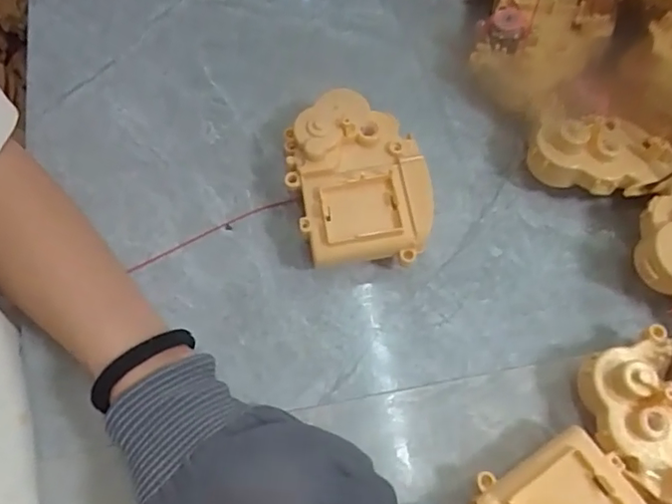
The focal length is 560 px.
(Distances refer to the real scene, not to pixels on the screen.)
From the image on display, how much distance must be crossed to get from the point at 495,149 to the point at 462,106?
0.037m

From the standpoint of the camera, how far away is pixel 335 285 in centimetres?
31.3

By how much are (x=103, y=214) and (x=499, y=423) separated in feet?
0.815

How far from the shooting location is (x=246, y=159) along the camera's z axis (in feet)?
1.123

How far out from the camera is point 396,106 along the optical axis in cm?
37.4

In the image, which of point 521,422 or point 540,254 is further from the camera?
point 540,254

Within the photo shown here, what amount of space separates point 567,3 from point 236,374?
294 mm

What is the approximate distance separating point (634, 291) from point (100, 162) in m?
0.318

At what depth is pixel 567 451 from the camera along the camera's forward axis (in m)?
0.249

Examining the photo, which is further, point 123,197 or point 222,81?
point 222,81

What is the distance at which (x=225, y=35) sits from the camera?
0.375m

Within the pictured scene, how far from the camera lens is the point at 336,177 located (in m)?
0.305

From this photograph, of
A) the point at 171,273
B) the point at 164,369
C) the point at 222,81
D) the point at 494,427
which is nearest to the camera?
the point at 164,369

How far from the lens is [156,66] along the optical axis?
0.367 meters

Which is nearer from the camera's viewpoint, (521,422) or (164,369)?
(164,369)

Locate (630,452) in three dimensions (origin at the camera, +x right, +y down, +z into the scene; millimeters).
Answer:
(131, 90, 254)

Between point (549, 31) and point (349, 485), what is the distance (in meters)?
0.281

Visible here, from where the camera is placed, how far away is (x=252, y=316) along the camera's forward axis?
0.307 metres

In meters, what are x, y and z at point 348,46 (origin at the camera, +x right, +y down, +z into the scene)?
(0.009, -0.144, 0.394)

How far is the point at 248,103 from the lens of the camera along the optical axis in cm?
36.3

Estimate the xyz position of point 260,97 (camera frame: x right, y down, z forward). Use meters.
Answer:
(-0.049, -0.101, 0.367)

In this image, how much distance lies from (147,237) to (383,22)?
0.723ft

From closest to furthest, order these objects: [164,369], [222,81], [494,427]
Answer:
1. [164,369]
2. [494,427]
3. [222,81]
